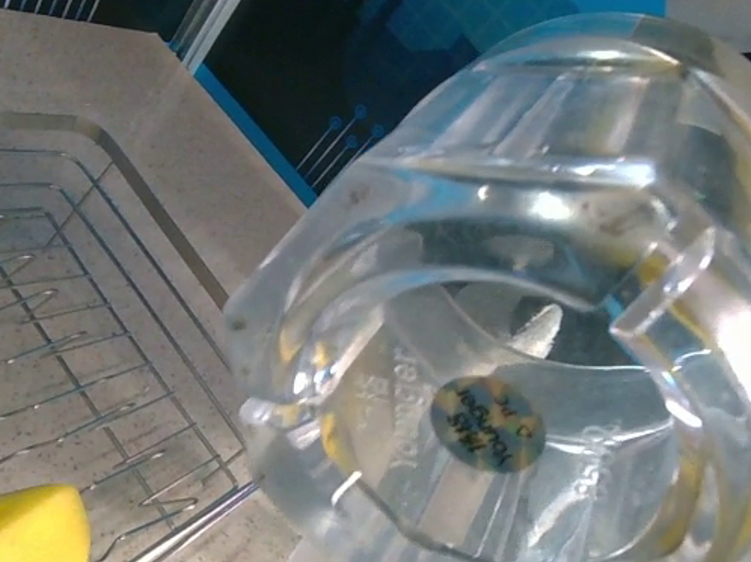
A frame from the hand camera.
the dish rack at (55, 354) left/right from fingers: Left 9.4 in
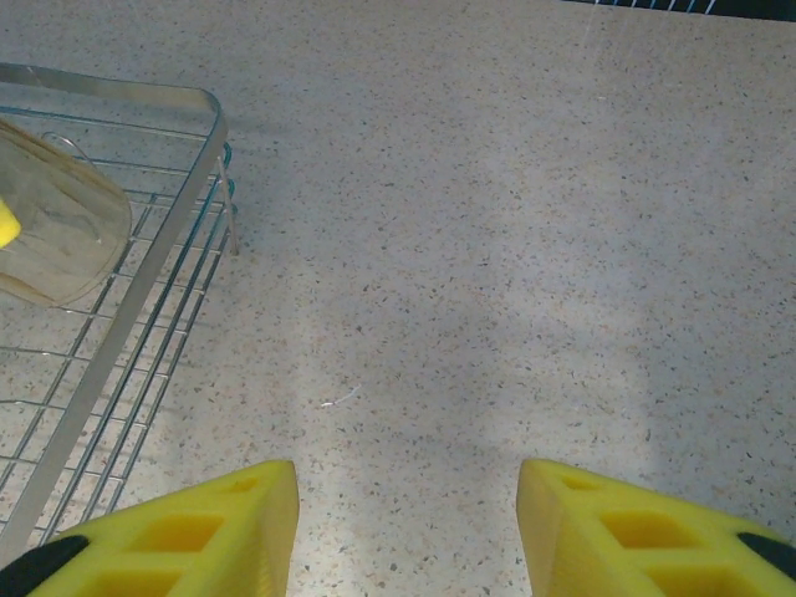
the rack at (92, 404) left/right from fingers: Left 5.0 in
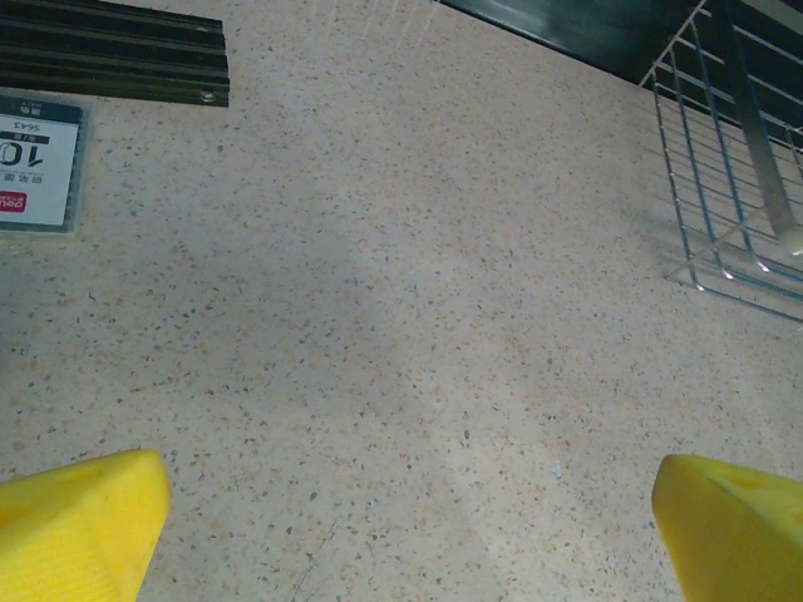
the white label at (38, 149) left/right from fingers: Left 7.7 in
